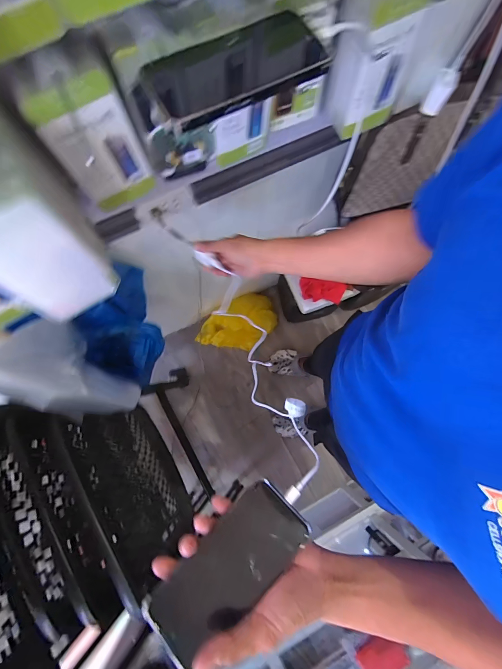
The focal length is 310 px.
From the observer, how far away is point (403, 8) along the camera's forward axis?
0.345 m

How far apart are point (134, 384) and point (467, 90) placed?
2.981 ft

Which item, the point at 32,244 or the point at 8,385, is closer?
the point at 32,244

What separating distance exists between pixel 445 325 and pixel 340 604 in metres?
0.288

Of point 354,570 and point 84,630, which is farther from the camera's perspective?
point 84,630

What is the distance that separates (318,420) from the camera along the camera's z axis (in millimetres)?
1273

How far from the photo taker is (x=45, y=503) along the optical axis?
58.8 cm

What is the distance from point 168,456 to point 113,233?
0.698 meters

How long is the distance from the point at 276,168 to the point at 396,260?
0.377 meters

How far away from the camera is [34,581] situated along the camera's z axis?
516 mm

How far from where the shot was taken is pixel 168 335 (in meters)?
1.323

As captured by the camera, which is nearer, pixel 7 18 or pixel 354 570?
pixel 7 18

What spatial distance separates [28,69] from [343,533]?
3.975 ft

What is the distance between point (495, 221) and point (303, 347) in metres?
1.295

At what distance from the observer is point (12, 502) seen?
1.812 feet

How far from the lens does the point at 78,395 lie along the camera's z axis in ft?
1.878

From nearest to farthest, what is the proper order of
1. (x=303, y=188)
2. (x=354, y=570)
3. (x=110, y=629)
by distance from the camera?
(x=354, y=570), (x=110, y=629), (x=303, y=188)

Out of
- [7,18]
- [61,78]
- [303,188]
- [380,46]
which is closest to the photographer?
[7,18]

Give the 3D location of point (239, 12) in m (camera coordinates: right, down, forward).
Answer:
(-0.012, -0.321, 0.304)

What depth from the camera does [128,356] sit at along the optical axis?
731 mm

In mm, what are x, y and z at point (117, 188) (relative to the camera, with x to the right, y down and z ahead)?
(-181, -198, 414)

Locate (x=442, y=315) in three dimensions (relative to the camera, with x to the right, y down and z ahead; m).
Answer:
(0.123, -0.012, 0.196)

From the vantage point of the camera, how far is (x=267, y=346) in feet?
4.730
